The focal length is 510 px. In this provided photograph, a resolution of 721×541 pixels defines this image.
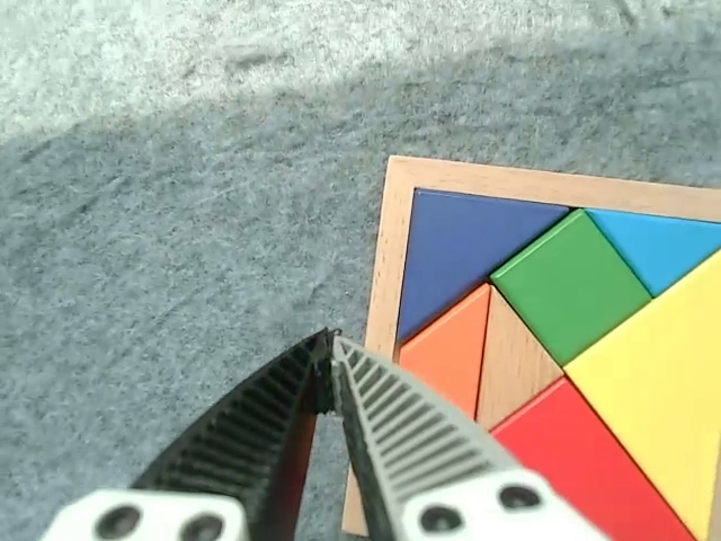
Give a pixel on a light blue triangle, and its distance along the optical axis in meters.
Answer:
(665,241), 0.154 meters

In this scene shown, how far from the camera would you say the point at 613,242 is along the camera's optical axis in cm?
15.5

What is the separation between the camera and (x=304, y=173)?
0.17 meters

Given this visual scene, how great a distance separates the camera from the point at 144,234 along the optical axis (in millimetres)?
174

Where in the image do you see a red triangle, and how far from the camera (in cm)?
[586,462], 15.5 cm

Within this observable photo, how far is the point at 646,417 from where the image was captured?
153 millimetres

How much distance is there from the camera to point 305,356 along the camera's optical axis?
12.2 cm

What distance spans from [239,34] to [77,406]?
0.453 feet

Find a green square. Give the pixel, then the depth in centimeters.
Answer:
[569,287], 15.5 centimeters

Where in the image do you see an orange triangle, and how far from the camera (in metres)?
[451,365], 0.159 metres

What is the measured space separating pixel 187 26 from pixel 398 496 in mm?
164

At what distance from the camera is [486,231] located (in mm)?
158

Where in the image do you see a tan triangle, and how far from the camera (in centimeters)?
(513, 365), 15.7 centimeters

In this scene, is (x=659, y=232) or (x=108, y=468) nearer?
(x=659, y=232)

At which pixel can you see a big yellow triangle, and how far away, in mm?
(653, 384), 153 mm

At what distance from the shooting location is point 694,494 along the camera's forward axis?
15.2cm

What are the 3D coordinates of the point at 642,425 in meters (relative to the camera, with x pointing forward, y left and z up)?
(0.153, -0.085, -0.046)

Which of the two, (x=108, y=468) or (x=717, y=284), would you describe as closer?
(x=717, y=284)

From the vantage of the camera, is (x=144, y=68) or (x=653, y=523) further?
(x=144, y=68)

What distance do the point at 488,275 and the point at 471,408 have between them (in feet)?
0.14

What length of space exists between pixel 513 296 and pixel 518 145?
0.05 m

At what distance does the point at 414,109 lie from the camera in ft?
0.55

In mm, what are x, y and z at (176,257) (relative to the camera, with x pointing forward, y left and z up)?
(173, 62, 5)
